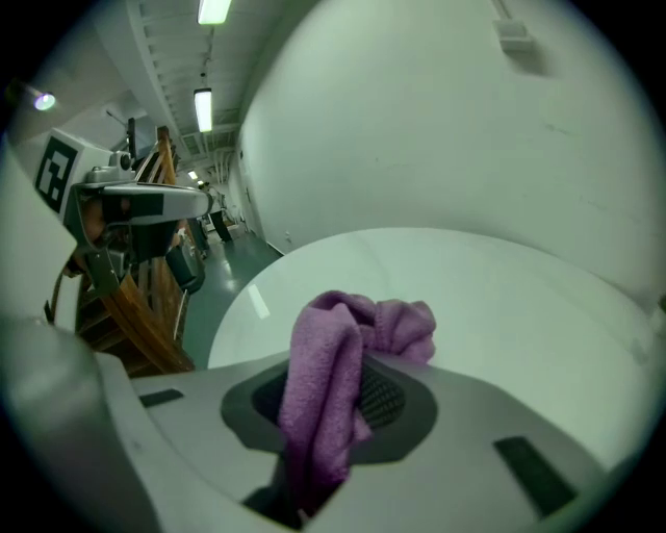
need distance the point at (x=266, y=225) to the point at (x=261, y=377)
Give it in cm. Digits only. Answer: 256.8
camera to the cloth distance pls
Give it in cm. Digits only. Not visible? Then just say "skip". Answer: 8.1
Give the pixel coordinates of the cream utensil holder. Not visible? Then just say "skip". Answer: skip
